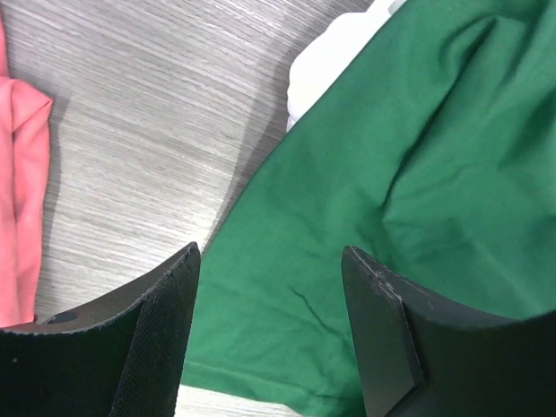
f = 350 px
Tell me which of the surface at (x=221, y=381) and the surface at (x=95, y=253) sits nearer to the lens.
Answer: the surface at (x=95, y=253)
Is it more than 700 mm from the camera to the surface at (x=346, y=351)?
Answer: no
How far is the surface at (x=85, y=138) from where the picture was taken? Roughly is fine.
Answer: 221 mm
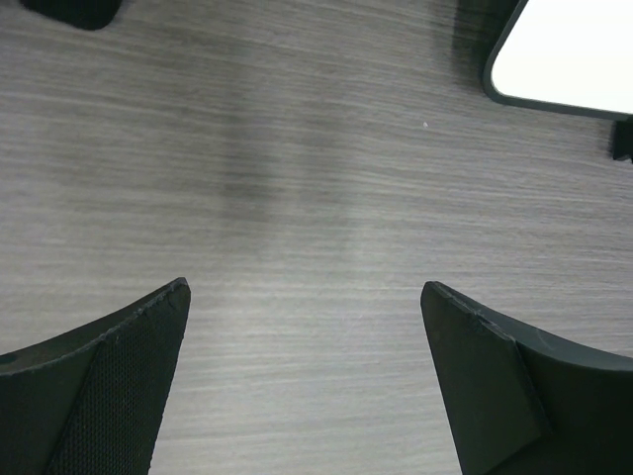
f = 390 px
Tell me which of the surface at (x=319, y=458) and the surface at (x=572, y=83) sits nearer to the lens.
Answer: the surface at (x=572, y=83)
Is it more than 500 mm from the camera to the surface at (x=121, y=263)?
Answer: no
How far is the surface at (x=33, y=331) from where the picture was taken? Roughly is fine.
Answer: 207 mm
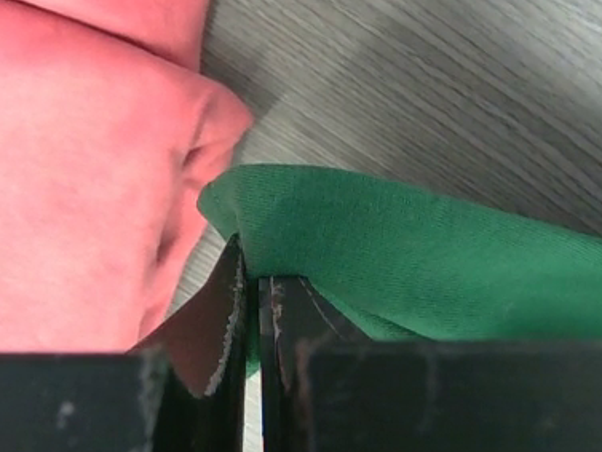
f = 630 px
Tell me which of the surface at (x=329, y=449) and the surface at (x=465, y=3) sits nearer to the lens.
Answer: the surface at (x=329, y=449)
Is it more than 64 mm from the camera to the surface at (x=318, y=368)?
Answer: no
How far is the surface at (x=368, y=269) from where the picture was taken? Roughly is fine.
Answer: 161 mm
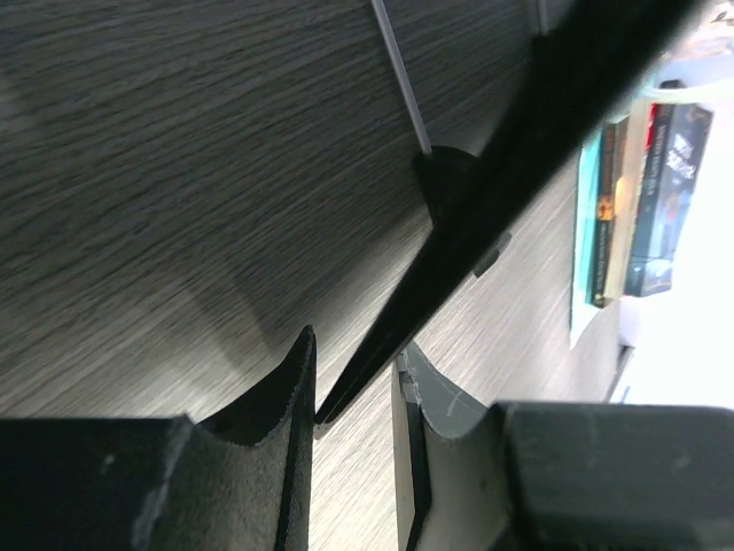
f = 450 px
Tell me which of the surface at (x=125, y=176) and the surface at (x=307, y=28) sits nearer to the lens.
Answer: the surface at (x=125, y=176)
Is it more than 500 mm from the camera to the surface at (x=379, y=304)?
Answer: no
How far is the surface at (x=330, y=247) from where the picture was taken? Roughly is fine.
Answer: 184 mm
